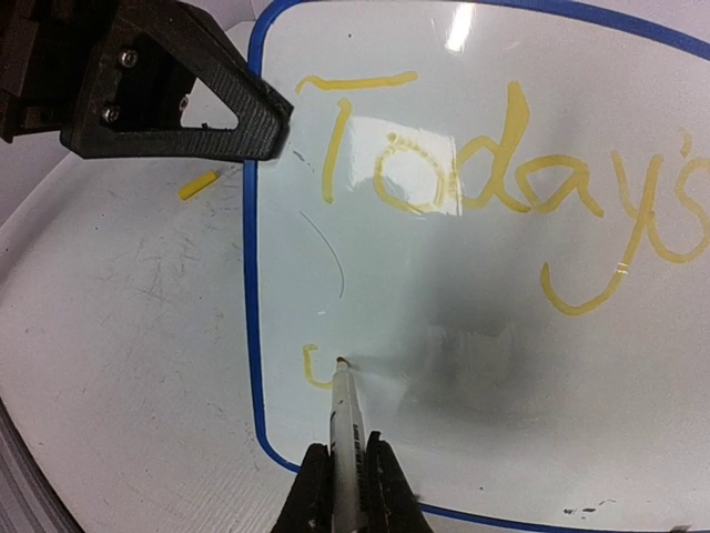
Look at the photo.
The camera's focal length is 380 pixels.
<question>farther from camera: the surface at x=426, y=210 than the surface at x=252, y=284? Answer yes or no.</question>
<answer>No</answer>
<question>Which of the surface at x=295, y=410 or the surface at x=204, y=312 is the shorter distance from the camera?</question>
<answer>surface at x=295, y=410</answer>
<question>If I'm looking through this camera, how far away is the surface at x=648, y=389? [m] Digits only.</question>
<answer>0.11</answer>
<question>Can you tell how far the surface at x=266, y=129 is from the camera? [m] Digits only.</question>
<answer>0.12</answer>
